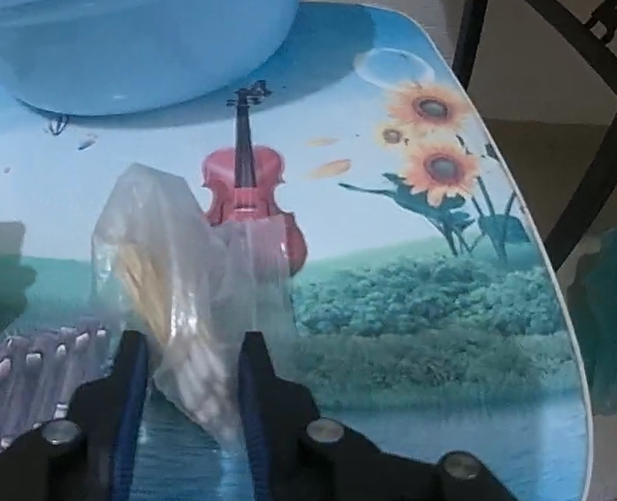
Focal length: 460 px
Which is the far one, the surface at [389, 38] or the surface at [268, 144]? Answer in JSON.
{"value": "surface at [389, 38]"}
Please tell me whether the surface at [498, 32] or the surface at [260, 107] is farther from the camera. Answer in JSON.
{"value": "surface at [498, 32]"}
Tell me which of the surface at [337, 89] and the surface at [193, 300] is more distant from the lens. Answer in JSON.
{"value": "surface at [337, 89]"}
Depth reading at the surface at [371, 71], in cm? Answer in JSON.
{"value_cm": 25.1}
